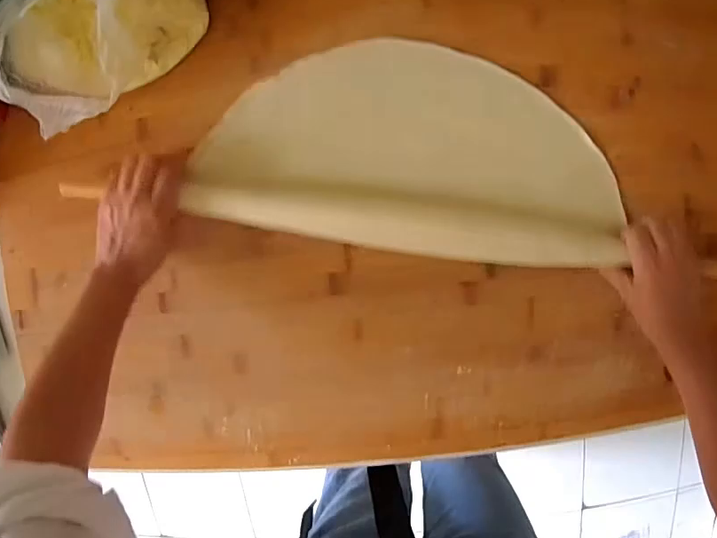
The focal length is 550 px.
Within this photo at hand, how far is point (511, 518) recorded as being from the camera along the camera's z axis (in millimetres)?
594

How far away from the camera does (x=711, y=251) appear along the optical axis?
47.6cm

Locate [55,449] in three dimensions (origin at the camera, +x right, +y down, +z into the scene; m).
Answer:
(-0.219, 0.126, 0.332)

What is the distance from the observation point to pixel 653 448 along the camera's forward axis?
123.4 centimetres

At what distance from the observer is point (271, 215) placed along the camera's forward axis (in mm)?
470

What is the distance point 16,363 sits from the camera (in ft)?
1.821

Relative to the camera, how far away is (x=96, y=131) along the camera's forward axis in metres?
0.509

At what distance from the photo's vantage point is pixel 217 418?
53.2 centimetres

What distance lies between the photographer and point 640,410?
0.511m

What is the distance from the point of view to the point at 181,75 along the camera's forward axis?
0.498 meters
